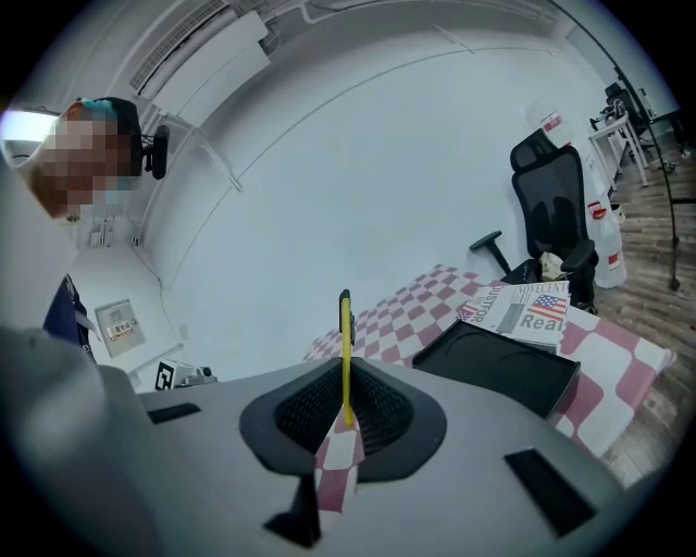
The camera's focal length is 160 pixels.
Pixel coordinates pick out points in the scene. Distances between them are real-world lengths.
Prompt: Give me the direct distance from the spot at pixel (220, 320) to the spot at pixel (274, 331).
Response: 25.6 inches

Prompt: What's the distance from my viewpoint to the spot at pixel (224, 230)?
Response: 45.6 inches

Prompt: In terms of distance to the camera, which is greater: the spot at pixel (276, 186) or the spot at pixel (274, 331)?
Response: The spot at pixel (274, 331)

Prompt: Estimate the camera's range to the spot at pixel (220, 320).
Response: 52.3 inches

